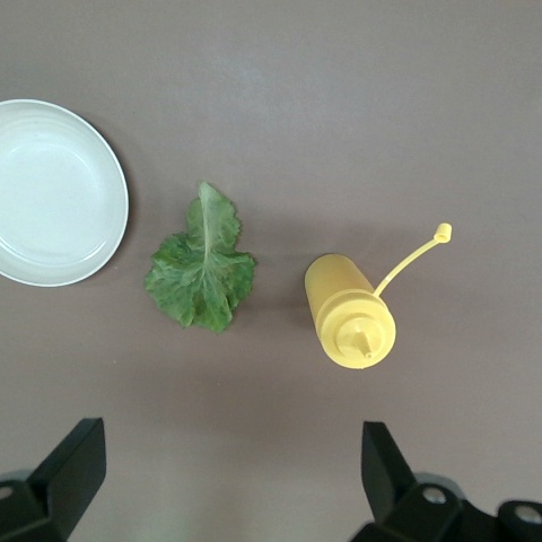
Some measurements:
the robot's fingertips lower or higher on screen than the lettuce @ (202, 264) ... lower
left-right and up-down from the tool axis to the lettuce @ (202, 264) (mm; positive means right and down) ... (-58, -31)
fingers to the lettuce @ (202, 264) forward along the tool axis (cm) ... 33.0
